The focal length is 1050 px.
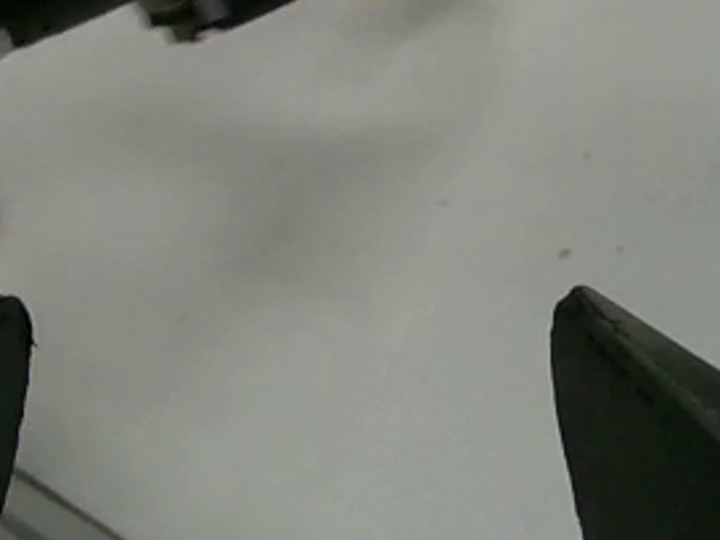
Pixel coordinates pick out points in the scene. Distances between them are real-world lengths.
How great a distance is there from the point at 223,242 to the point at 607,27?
23.2 cm

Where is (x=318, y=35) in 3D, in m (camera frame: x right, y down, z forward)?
(-0.024, -0.133, 0.588)

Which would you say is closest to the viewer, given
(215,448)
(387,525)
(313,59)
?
(387,525)

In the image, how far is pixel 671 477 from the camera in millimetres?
102

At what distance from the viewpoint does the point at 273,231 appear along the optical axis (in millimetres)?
558

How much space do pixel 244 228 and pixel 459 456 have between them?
183 mm

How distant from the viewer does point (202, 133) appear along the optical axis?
2.012 ft

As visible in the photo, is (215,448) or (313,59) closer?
(215,448)

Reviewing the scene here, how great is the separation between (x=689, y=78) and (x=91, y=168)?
0.375m

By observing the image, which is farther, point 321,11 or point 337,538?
point 321,11

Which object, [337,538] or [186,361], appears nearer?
[337,538]

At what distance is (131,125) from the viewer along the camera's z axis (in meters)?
0.651

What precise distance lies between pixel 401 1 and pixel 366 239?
138 millimetres

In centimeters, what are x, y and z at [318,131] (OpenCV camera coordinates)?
(-2.2, -7.6, 56.4)

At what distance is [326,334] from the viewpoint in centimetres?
51.8

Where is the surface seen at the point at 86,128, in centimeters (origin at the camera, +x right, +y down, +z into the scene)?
(-17.9, -9.3, 67.4)

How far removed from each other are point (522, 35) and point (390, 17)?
3.32 inches

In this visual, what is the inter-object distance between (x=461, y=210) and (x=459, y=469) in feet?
0.395

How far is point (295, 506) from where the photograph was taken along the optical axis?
0.498m

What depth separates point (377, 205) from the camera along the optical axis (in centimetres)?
52.7

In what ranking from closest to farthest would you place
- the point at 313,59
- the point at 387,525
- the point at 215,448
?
the point at 387,525
the point at 215,448
the point at 313,59

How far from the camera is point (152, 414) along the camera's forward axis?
0.564 metres

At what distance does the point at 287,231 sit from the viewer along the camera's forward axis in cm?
55.4
